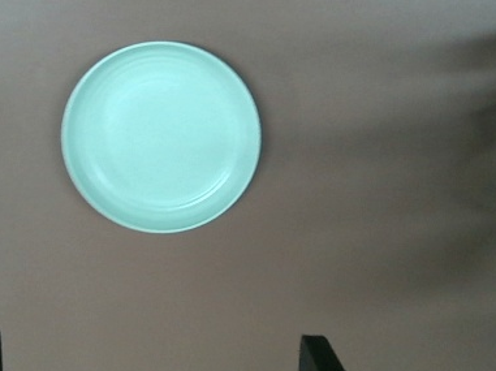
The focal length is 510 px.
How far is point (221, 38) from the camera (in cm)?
50.4
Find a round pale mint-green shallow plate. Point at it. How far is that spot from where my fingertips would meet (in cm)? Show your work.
Where the fingertips would meet: pixel (152, 362), depth ≈ 16.4 cm
Round pale mint-green shallow plate: pixel (160, 128), depth ≈ 52.8 cm
Forward = object depth - fingertip depth = 52.8 - 16.4 = 36.4 cm
Right of the fingertips ≈ -1.4 cm
Down from the fingertips ≈ -10.8 cm
Straight-line distance = √(forward² + right² + down²) = √(36.4² + (-1.4)² + (-10.8)²) = 38.0 cm
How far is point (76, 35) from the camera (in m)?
0.50
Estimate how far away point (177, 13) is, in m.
0.50
